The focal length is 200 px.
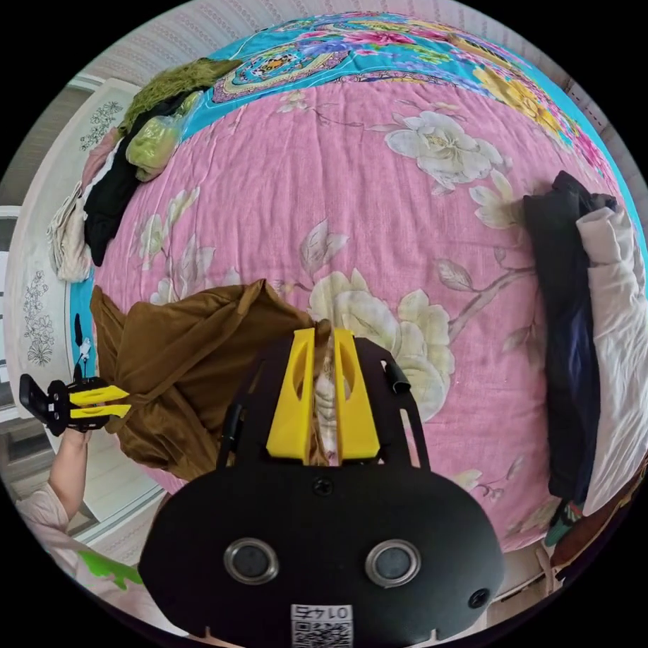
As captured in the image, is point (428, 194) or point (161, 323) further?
point (161, 323)

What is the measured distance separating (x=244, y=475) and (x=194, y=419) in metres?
0.283

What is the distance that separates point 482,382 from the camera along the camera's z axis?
158 mm

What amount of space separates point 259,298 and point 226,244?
0.295ft

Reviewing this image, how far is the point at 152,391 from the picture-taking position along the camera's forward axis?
0.256 metres

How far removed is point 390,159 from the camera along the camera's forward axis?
0.163 meters

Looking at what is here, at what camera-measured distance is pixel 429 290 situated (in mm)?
170

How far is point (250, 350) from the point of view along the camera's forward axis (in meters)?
0.221

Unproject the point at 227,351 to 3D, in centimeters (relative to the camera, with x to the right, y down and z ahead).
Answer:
(-11.8, 3.2, 22.5)

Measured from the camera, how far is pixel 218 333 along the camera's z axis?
0.724ft

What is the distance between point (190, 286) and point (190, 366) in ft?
0.373

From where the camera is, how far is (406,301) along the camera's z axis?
177 millimetres

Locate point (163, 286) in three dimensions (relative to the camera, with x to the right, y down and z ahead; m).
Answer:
(-0.261, -0.063, 0.259)

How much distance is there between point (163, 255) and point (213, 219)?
12.5cm

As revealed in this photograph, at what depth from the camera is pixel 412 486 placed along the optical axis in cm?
4.1

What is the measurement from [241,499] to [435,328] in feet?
0.622

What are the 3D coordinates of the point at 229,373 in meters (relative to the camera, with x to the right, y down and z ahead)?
(-0.119, 0.062, 0.228)

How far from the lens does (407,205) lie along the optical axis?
165 mm

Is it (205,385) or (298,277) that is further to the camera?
(205,385)

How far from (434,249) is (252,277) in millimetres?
196

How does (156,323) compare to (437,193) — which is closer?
(437,193)
